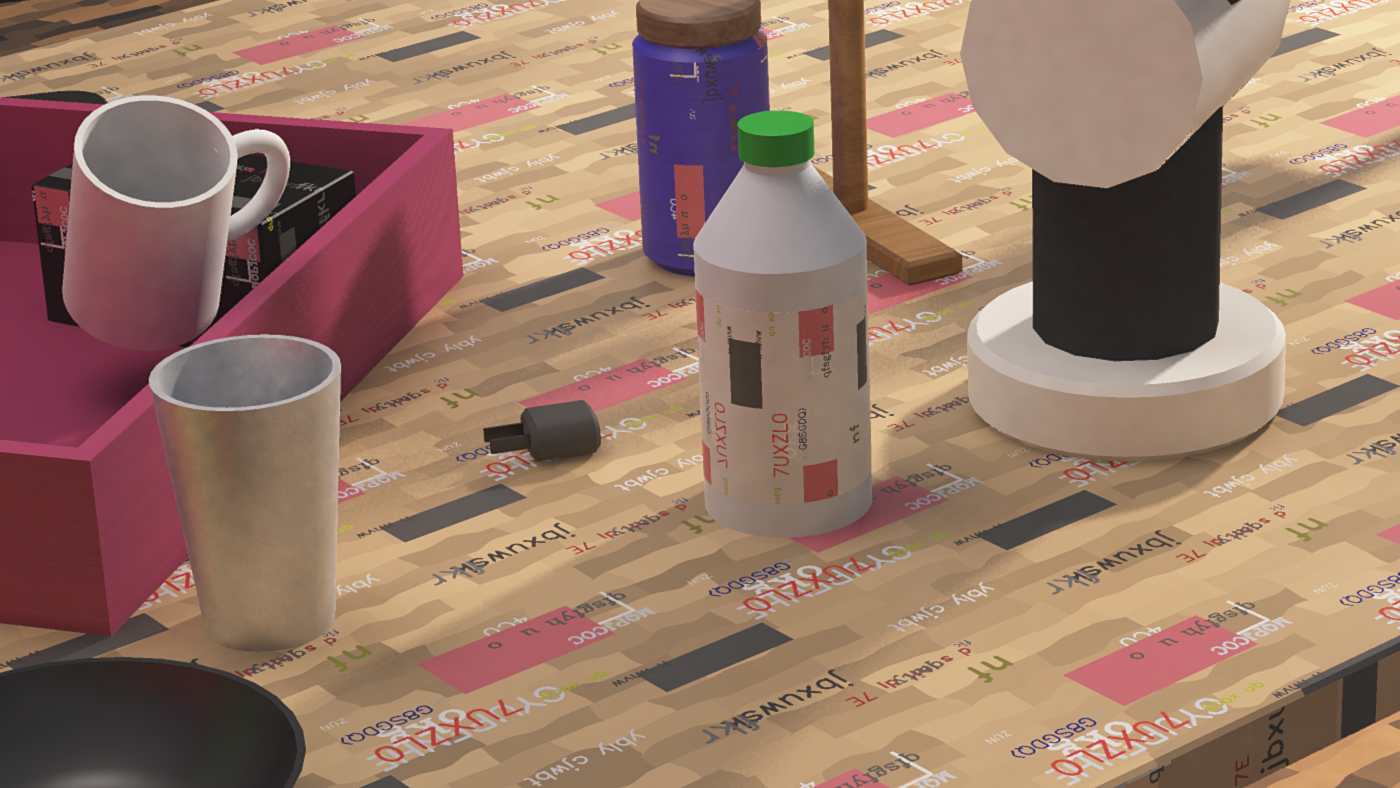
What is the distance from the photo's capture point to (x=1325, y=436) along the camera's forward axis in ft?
4.940

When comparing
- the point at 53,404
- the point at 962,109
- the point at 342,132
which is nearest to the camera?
the point at 53,404

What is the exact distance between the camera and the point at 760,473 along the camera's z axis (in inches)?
56.24

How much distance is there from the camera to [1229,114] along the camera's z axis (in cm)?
187.9

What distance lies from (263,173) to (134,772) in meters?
0.446

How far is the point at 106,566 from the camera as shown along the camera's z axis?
1374mm

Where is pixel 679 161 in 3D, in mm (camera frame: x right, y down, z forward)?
(-10, -109, 1671)

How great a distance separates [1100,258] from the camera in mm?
1484

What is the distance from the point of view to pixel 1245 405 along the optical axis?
4.903ft

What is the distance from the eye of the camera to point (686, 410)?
155.7 centimetres

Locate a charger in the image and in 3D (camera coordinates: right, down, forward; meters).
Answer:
(549, 432), at (-0.064, 0.016, 1.505)

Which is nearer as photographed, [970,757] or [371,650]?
[970,757]

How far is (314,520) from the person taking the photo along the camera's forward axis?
1350 mm

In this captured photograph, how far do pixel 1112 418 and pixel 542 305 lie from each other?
0.317 meters

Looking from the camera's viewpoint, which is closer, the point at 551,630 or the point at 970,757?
the point at 970,757

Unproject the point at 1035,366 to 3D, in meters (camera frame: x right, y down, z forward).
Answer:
(0.141, -0.012, 1.498)

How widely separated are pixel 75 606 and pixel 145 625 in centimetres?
2.8

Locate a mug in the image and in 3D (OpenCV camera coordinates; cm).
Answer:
(155,247), at (-23.0, -6.2, 150.6)

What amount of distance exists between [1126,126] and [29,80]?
0.799m
